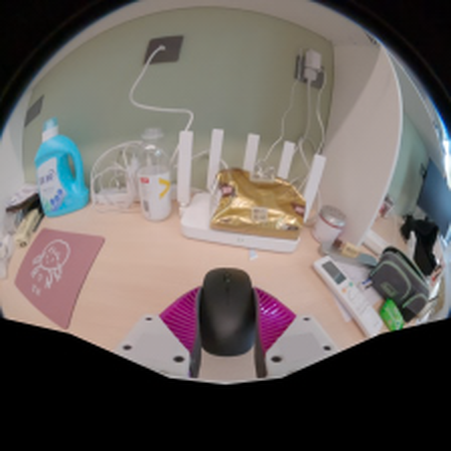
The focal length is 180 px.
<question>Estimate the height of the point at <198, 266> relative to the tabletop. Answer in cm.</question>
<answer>0.0 centimetres</answer>
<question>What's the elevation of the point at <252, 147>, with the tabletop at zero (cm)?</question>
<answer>15.6 centimetres</answer>
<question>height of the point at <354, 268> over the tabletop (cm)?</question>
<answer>0.0 centimetres</answer>
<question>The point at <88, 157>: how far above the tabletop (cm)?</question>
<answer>11.7 centimetres</answer>
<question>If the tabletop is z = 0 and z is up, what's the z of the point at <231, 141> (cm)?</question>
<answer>14.8 centimetres</answer>
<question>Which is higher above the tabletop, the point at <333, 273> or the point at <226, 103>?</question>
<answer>The point at <226, 103></answer>
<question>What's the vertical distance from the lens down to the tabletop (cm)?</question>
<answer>22.1 centimetres</answer>
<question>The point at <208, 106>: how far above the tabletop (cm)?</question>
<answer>23.3 centimetres</answer>
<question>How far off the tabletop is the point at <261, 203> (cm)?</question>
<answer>8.6 centimetres</answer>
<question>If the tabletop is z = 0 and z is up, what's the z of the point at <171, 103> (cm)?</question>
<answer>24.1 centimetres</answer>
